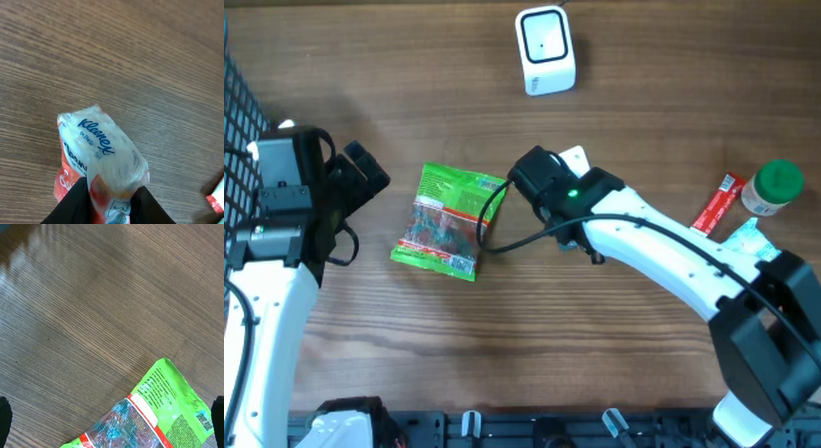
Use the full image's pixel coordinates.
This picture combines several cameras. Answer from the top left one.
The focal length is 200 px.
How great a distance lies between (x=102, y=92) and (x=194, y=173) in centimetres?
12.9

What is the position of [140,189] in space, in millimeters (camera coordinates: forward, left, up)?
(79, -11, -30)

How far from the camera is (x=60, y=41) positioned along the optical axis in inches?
5.60

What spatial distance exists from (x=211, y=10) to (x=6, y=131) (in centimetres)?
20.2

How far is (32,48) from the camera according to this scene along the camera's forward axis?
0.14 m

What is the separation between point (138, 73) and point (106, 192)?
110mm

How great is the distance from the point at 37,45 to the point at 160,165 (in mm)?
144

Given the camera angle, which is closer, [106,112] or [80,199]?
[80,199]

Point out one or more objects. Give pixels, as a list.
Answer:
- soft Kleenex tissue pack (98,147)

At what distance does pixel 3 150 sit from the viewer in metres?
0.14

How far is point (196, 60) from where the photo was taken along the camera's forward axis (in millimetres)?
189

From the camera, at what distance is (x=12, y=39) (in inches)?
5.17

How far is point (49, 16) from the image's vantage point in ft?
0.45

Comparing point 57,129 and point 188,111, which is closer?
point 57,129

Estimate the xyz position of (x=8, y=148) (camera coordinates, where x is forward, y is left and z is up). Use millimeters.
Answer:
(139, 71, -25)

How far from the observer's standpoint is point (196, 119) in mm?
197

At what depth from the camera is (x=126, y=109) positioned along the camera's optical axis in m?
0.17

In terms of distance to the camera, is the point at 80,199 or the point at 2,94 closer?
the point at 80,199
